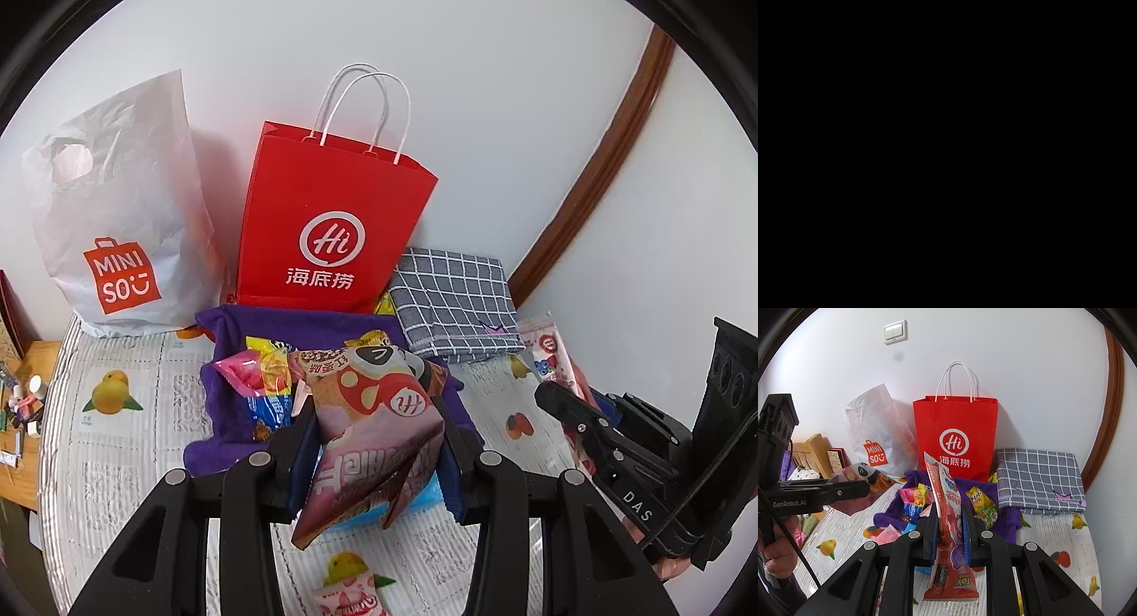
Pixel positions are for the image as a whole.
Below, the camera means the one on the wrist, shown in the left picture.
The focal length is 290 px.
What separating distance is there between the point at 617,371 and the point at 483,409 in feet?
1.282

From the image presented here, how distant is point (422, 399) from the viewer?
0.305 ft

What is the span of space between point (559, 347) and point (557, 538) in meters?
0.115

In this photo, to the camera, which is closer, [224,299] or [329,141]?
[329,141]

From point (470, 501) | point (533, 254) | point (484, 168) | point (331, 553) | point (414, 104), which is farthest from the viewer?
point (533, 254)

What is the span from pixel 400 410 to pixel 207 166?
403mm

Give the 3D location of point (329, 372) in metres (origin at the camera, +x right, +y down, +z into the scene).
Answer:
(-0.017, 0.017, 0.110)

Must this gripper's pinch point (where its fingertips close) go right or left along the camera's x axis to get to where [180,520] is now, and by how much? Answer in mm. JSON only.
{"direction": "left", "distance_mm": 46}

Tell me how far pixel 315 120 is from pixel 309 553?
513 mm

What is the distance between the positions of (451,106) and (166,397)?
0.566m

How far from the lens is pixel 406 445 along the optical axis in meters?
0.079

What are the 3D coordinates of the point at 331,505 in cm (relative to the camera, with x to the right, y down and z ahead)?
(-1.2, 5.2, 7.5)

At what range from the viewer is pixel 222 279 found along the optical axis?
371 mm

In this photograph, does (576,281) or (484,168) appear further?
(576,281)

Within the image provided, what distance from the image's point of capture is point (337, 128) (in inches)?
13.03

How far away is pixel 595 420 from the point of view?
0.119 meters

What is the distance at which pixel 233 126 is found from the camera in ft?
0.911

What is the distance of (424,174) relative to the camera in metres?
0.323

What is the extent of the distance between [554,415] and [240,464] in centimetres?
16.1

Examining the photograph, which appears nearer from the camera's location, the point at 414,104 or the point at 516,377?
the point at 414,104

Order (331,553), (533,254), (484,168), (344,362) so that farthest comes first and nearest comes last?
(533,254), (484,168), (331,553), (344,362)

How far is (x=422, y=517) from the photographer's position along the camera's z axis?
29.2 cm

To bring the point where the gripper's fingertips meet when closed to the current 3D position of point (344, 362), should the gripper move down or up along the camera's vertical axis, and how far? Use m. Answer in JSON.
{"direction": "up", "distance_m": 0.022}

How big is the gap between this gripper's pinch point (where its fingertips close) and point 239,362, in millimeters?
229

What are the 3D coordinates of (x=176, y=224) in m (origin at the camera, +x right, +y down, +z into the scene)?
(-0.198, -0.105, 0.231)

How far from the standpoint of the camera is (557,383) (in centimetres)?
14.5

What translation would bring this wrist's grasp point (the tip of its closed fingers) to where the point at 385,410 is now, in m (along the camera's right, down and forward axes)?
(0.004, -0.010, -0.044)
